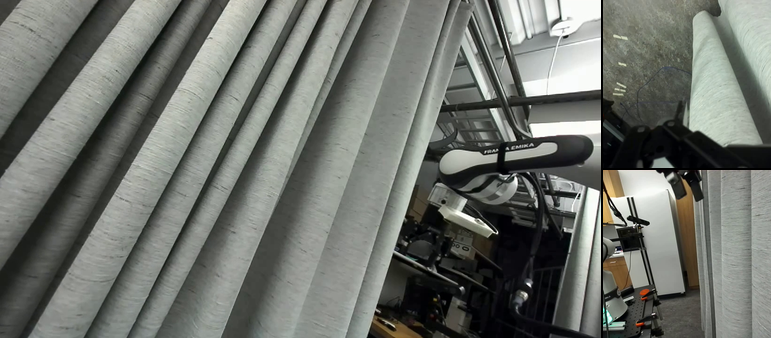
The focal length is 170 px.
(1) Which has more distance from the camera: the spot at column 641, row 149 or the spot at column 680, row 19? Answer in a sentence.
Solution: For the spot at column 680, row 19 versus the spot at column 641, row 149, the deeper object is the spot at column 680, row 19.
(2) Depth reading at the grey floor at column 654, row 34? Answer in a sentence.
Solution: The picture puts the grey floor at column 654, row 34 at a depth of 1.62m.
(3) Can you tell how far the spot at column 637, row 17 is from the camera? Use a full sentence.
Solution: The distance between the camera and the spot at column 637, row 17 comes out to 1.55m.
(4) I'd like the distance from the camera to the spot at column 658, row 16. Tell me briefly.
Solution: The depth of the spot at column 658, row 16 is 1.52m.
(5) Find the depth of the spot at column 687, row 136. Answer in a sentence.
Solution: Along the camera's viewing axis, the spot at column 687, row 136 is 0.10m out.
(6) What's the depth of the spot at column 655, row 101 in this frame? Answer in a sentence.
Solution: The spot at column 655, row 101 is at a depth of 2.09m.
(7) Give me the direct distance from the grey floor at column 654, row 34 to the spot at column 641, row 149. Answer in a sentence.
Solution: The spot at column 641, row 149 lies at a distance from the grey floor at column 654, row 34 of about 1.63m.
